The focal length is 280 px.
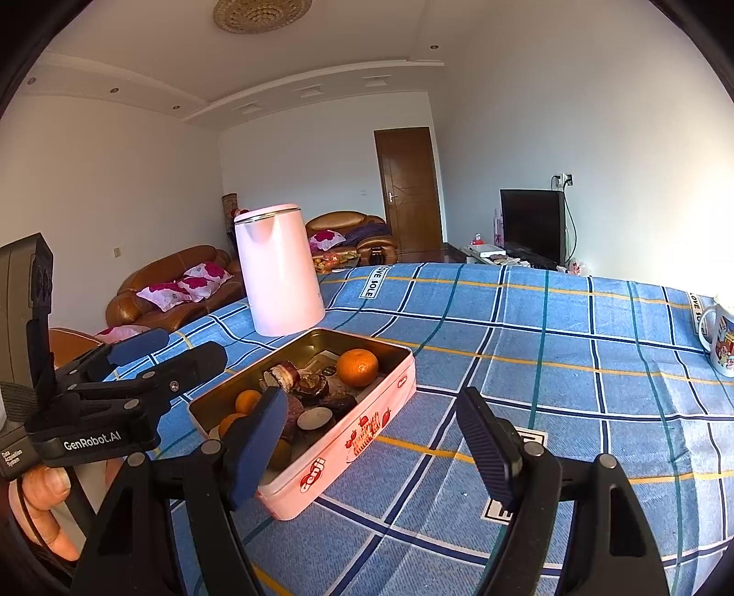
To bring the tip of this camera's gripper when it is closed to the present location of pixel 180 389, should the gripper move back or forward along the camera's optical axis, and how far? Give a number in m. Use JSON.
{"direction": "back", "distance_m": 0.021}

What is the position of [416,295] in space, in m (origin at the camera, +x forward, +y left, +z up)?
(0.479, -0.080, 0.035)

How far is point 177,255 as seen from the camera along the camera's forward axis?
257.3cm

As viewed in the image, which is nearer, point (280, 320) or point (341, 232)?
point (280, 320)

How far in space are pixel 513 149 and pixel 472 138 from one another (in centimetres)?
91.4

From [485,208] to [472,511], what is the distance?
302.9 cm

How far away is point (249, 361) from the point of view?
15.18 inches

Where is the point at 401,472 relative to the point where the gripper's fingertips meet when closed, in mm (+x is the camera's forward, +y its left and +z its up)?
(67, -23, -87)

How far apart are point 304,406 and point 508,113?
2.471 meters

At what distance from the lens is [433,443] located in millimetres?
220

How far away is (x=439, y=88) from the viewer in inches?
113.04

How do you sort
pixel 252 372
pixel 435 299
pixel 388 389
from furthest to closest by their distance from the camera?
pixel 435 299, pixel 252 372, pixel 388 389

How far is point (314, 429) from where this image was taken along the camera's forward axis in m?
0.216

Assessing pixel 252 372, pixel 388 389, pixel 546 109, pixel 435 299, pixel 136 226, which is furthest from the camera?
pixel 136 226

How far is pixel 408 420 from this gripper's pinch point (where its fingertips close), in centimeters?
14.2

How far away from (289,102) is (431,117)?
222.7 centimetres

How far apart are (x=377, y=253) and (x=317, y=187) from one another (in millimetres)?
1654

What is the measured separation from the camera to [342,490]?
0.616 feet

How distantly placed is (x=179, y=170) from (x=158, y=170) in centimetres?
43.1

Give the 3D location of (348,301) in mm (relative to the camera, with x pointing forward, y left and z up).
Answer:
(537, 42, 27)

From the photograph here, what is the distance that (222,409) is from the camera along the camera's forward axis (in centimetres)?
26.7

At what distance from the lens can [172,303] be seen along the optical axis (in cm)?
188.7

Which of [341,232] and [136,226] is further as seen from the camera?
[341,232]

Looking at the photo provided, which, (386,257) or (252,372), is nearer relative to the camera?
(252,372)

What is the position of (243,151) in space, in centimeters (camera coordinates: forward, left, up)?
(366.8, 204.5, 265.2)

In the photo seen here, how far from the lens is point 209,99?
2506mm

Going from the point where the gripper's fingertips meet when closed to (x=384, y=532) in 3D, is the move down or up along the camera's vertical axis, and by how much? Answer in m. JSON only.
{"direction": "down", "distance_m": 0.109}
